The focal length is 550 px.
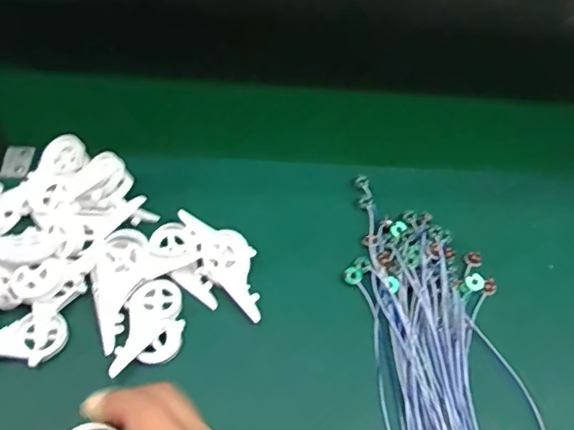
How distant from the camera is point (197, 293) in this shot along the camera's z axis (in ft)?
1.731

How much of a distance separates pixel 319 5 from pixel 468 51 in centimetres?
39.5

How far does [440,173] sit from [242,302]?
29.3 cm

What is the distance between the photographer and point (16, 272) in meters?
0.503

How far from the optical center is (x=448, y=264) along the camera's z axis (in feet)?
1.812

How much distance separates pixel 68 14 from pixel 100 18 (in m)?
0.092

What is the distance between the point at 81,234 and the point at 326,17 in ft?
3.413

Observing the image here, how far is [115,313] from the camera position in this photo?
19.62 inches

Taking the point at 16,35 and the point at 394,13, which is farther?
the point at 16,35

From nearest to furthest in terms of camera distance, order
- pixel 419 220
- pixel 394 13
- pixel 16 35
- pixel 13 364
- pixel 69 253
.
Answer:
pixel 13 364 → pixel 69 253 → pixel 419 220 → pixel 394 13 → pixel 16 35

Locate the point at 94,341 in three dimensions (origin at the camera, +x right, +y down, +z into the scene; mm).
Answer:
(-173, 114, 496)

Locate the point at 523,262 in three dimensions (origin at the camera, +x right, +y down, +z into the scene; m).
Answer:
(0.257, 0.052, 0.596)

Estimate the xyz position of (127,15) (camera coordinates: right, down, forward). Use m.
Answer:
(-0.484, -0.603, 1.667)

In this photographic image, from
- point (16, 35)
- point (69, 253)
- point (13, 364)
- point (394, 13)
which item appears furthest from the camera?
point (16, 35)

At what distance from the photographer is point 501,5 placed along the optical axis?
4.264ft

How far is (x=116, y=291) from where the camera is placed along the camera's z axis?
505 millimetres

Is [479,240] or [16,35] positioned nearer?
[479,240]

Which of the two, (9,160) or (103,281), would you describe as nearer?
(103,281)

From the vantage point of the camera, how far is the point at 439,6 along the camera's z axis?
1.335 m

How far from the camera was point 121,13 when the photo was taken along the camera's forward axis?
1650 mm

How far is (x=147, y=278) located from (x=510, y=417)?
0.360 m

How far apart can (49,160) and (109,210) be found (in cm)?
10.0

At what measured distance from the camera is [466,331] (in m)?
0.526
